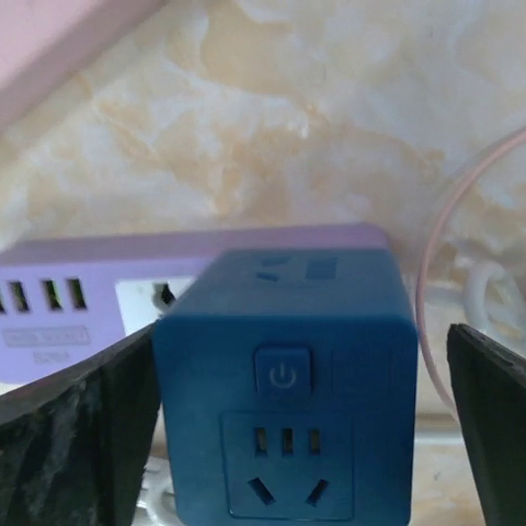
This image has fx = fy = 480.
Going to the purple power strip at (65,318) and then back again, does the gripper move leftward first, in the camera's view?
1. yes
2. no
=> 1. yes
Someone faces the lens and wants the dark blue cube plug adapter at (289,373). Starting from the purple power strip at (65,318), which way should they reach, their right or left?
1. left
2. right
=> 1. left
If a photographer sorted just the purple power strip at (65,318) and the dark blue cube plug adapter at (289,373) into near and far layers, would the dark blue cube plug adapter at (289,373) go in the foreground or the background?
1. the background
2. the foreground
=> 2. the foreground
